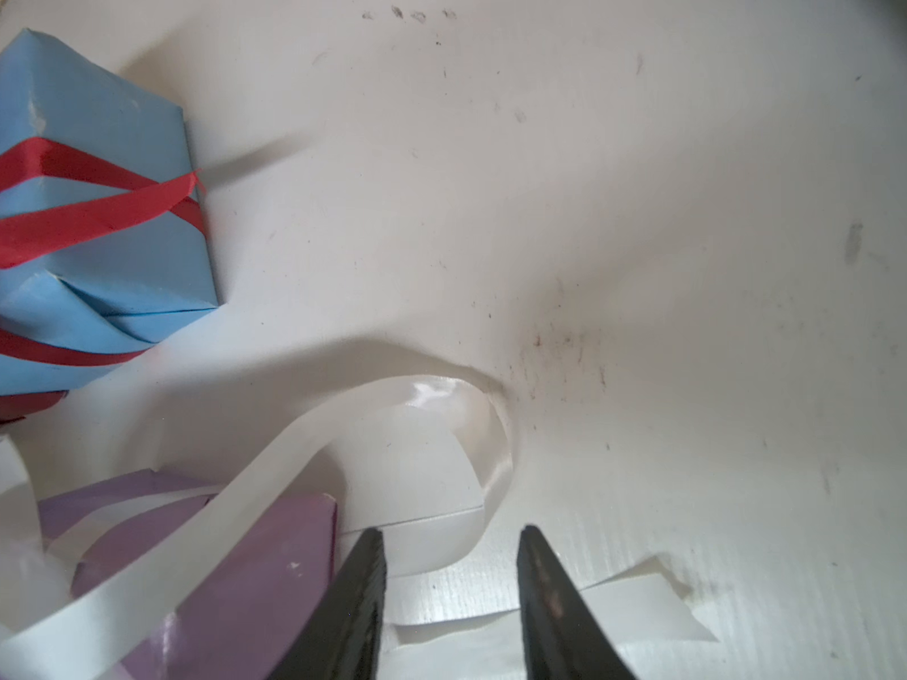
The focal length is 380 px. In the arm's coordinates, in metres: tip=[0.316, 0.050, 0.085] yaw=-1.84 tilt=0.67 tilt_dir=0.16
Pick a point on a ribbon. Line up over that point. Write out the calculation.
Ribbon: pixel (109, 216)
Spot straight below the gripper: (503, 479)
Gap right in the image ≈ -0.164 m
Gap up in the image ≈ 0.108 m
Image right, in the arm's axes = (cos(yaw), sin(yaw)) = (cos(-1.84), sin(-1.84)) = (-0.266, -0.964)
Image up, in the arm's axes = (-sin(yaw), cos(yaw)) = (0.964, -0.266)
Move = gap right × image right + gap up × image up = -0.164 × (-0.266, -0.964) + 0.108 × (0.964, -0.266) = (0.148, 0.129) m
Target = tip + move = (0.316, 0.050) + (0.148, 0.129) = (0.464, 0.179) m
Length of the move = √(0.148² + 0.129²) = 0.196 m
Already lined up (within 0.02 m)? 0.196 ≥ 0.02, so no
